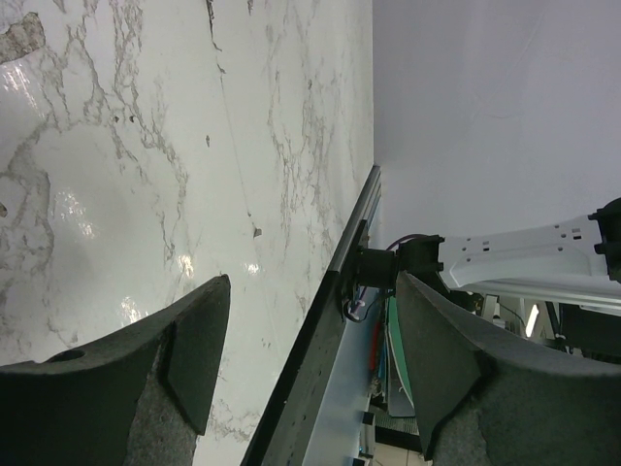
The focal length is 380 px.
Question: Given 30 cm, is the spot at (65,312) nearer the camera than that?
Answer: yes

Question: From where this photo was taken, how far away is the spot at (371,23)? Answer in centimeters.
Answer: The spot at (371,23) sits about 63 cm away.

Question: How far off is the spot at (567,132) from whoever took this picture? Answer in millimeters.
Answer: I'd estimate 703 mm.

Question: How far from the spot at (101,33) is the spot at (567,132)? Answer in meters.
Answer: The distance is about 0.79 m.

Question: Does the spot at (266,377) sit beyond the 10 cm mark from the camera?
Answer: yes

